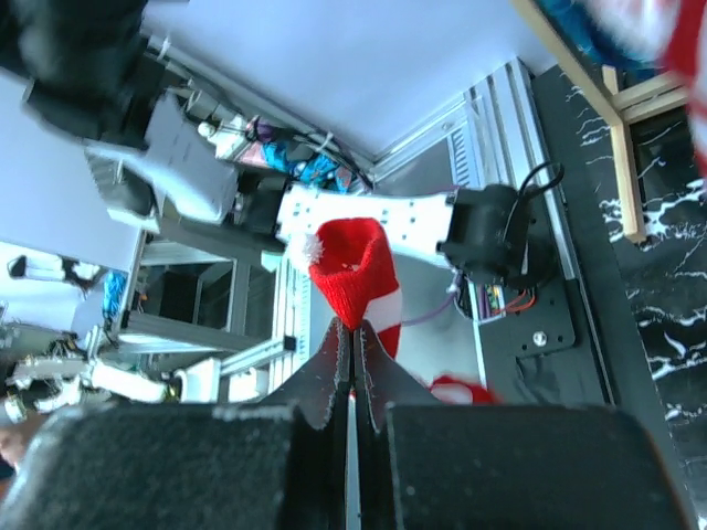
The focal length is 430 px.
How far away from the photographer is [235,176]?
18.85 inches

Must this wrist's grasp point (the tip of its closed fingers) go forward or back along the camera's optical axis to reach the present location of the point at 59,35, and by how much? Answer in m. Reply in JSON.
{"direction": "forward", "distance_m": 0.060}

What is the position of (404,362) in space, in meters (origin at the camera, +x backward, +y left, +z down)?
(-0.601, -0.065, 0.129)

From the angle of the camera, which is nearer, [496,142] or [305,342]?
[496,142]

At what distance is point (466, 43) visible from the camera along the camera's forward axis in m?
0.583

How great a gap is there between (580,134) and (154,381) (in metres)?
0.885

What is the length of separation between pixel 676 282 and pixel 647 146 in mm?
147

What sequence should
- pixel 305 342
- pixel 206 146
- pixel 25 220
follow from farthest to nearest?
1. pixel 25 220
2. pixel 305 342
3. pixel 206 146

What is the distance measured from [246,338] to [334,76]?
169.6 cm

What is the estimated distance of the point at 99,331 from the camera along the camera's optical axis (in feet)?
6.252

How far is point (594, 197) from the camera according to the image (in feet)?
1.532

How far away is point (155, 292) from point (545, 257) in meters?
2.417

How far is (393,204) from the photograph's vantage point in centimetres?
43.3

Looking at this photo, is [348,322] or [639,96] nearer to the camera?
[348,322]

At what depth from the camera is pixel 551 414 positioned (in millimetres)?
33

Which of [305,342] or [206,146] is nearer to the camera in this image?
[206,146]

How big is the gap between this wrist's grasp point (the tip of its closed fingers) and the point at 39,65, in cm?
22.7

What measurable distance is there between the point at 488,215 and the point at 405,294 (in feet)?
0.864

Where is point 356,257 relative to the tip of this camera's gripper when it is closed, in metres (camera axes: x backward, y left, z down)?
(-0.011, -0.001, -0.024)

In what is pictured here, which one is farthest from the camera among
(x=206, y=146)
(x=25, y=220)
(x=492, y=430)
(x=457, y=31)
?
(x=25, y=220)

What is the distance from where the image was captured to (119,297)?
75.39 inches

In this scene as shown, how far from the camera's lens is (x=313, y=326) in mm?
780

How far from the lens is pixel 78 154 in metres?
1.831

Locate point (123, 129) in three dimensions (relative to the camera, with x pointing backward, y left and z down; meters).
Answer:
(-0.288, 0.158, -0.094)

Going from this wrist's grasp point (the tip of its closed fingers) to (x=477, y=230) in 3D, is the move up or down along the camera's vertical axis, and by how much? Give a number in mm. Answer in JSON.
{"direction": "up", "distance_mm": 55}

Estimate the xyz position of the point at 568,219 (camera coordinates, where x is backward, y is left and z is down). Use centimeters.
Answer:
(-48.3, -23.6, -5.7)

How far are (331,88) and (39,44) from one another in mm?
471
